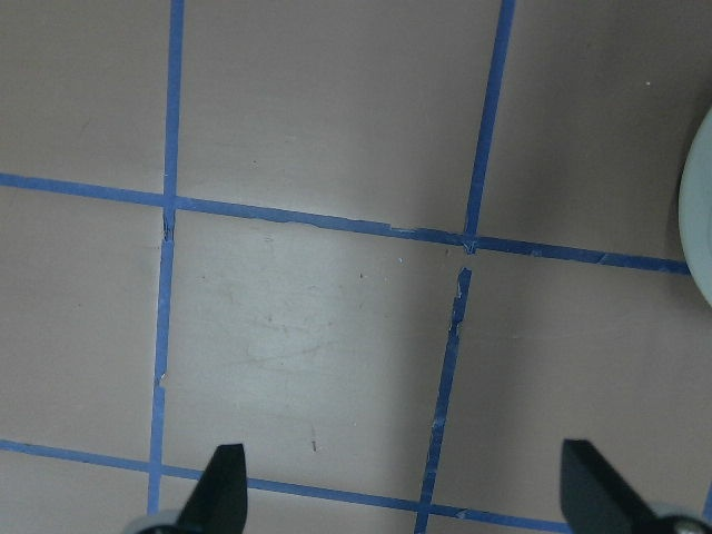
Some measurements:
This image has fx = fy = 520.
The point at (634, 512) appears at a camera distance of 4.3 inches.
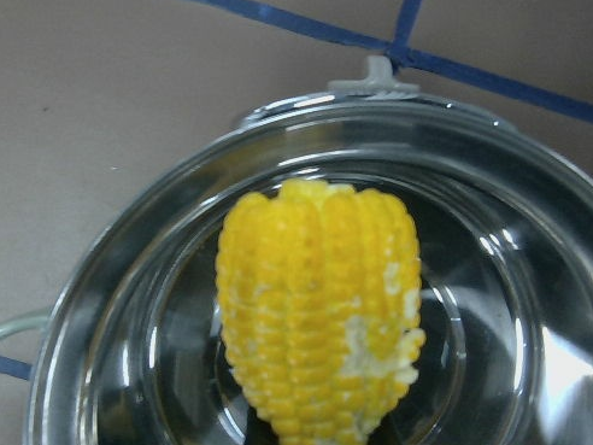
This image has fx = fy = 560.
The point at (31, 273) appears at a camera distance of 12.7 inches.
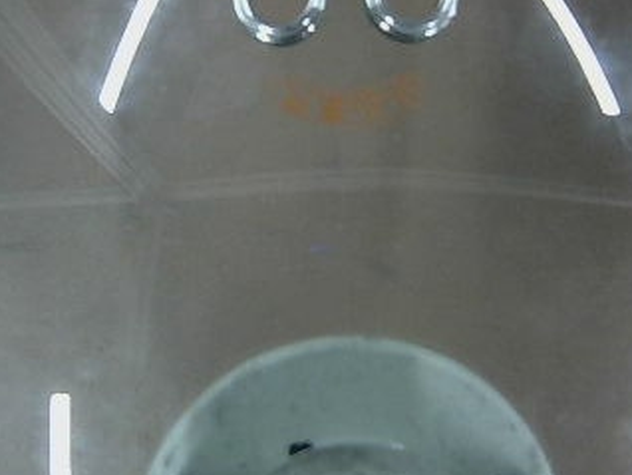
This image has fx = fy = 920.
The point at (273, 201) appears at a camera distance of 11.1 inches.
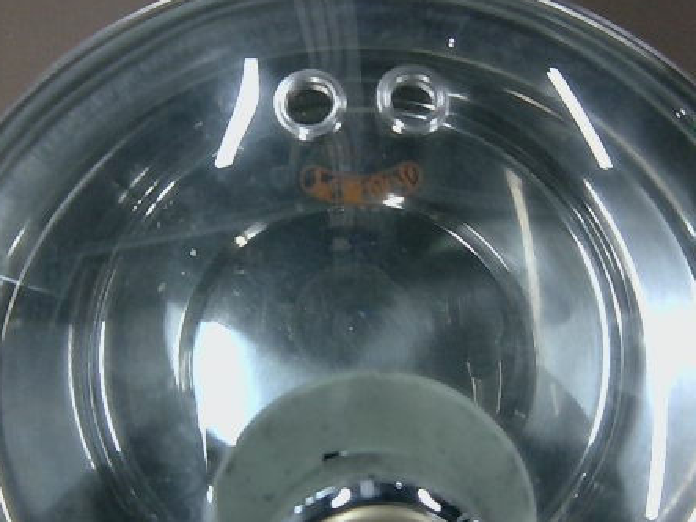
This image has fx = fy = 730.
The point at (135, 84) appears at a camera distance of 7.1 inches.
